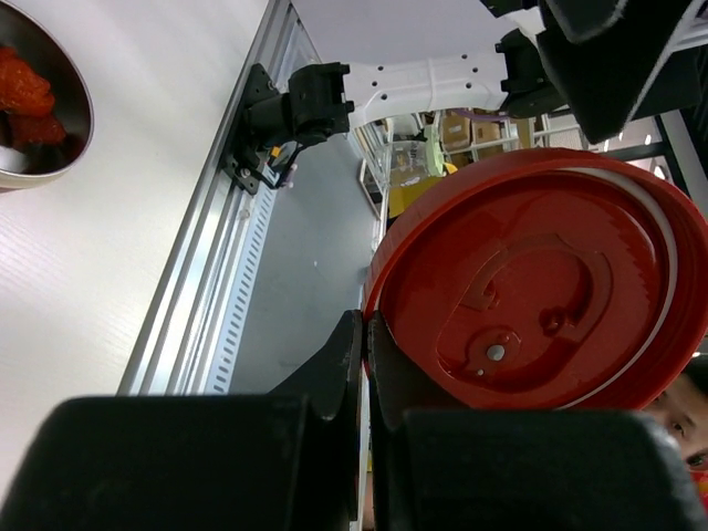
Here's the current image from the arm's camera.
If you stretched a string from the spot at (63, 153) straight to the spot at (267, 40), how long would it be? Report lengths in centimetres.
Approx. 45.8 cm.
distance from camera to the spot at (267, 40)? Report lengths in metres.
Approx. 0.668 m.
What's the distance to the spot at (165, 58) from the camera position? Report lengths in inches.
Approx. 18.0 in.
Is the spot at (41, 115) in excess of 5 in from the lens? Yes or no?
Yes.
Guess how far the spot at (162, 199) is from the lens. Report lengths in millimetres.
Approx. 435 mm.
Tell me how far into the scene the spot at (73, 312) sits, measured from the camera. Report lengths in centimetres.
Approx. 33.6 cm.
